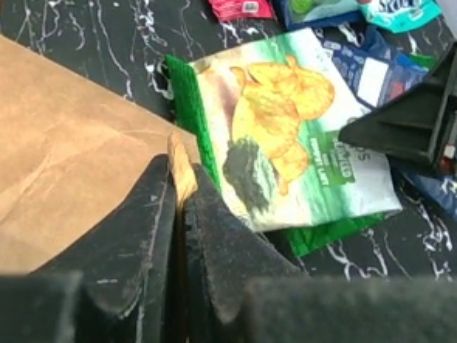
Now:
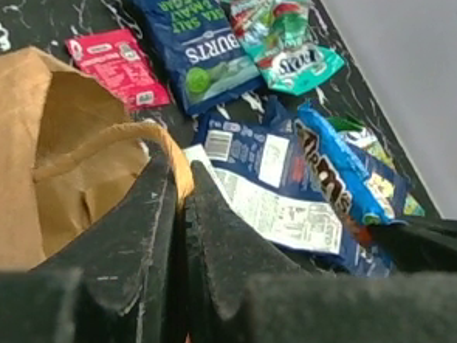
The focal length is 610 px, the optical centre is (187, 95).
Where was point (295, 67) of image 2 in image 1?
[392, 8]
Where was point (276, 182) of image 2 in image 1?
[374, 101]
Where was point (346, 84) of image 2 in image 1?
[437, 40]
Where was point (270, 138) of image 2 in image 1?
[369, 62]
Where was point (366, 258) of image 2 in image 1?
[455, 193]
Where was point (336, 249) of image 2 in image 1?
hidden
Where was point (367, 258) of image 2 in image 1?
out of view
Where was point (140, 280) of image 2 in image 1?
on the gripper
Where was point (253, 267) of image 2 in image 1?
on the gripper
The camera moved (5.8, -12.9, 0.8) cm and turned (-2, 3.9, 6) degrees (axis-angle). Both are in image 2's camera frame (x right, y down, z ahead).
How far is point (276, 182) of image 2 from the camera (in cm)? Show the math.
Same point in image 1: (374, 101)
Lens distortion: small
Without the rotation = (374, 101) rotated by (2, -3.9, -6) degrees = (328, 63)
Disparity in y = 63 − 182 = -119 px
Pixels from centre = 63 − 95 = -32 px
Depth = (focal length × move down − pixels from centre × move ahead) / disparity = (610 × (-12.9) − (-32) × 0.8) / (-119) = (-7869 − (-25.6)) / (-119) = -7843.4 / (-119) = 65.9 cm
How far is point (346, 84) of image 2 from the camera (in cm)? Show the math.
Same point in image 1: (437, 40)
Lens distortion: small
Without the rotation = (437, 40) rotated by (2, -3.9, -6) degrees = (383, -3)
Disparity in y = -3 − 84 = -87 px
Pixels from centre = -3 − 95 = -98 px
Depth = (focal length × move down − pixels from centre × move ahead) / disparity = (610 × (-12.9) − (-98) × 0.8) / (-87) = (-7869 − (-78.4)) / (-87) = -7790.6 / (-87) = 89.5 cm
